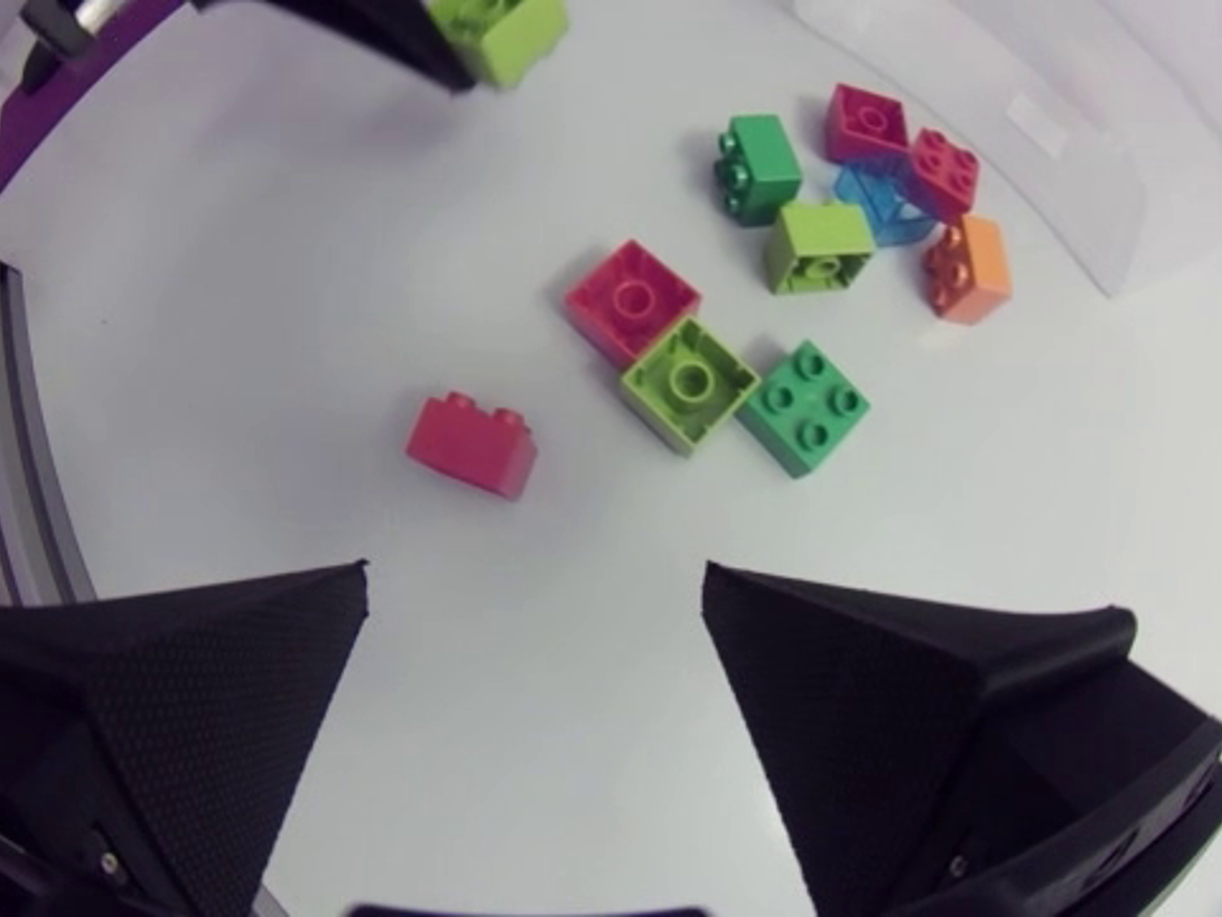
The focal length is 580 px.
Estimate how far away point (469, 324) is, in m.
0.21
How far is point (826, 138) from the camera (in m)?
0.21
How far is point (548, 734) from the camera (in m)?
0.17
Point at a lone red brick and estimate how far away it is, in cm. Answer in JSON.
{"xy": [469, 441], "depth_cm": 16.8}
